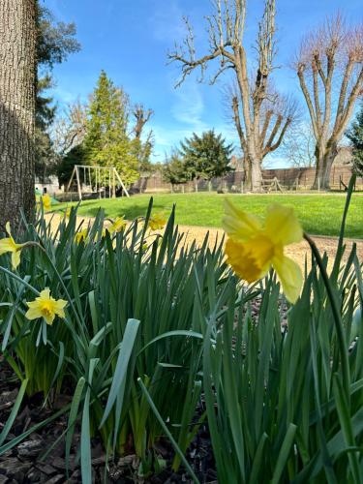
In the real scene, the yellow daffodil flower at (263,245) and the green stem at (335,317) are separated by 8.8 cm, point to point.
The green stem at (335,317) appears at a camera distance of 45.7 cm.
The depth of the yellow daffodil flower at (263,245) is 45.7 cm.
